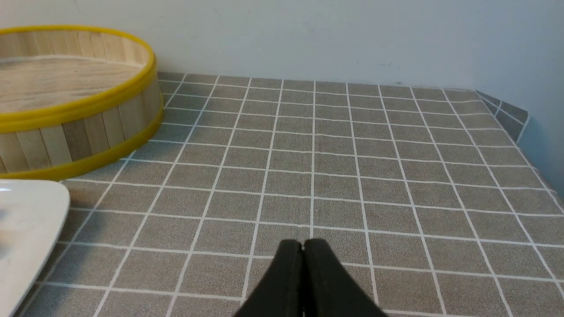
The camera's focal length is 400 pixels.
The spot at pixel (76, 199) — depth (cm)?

35.7 cm

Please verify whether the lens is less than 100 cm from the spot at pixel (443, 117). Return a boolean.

true

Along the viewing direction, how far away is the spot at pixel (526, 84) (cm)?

58.7 cm

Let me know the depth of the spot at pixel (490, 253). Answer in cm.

33.3 cm

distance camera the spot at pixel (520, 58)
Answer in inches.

22.2 in

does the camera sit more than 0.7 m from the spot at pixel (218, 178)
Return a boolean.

false

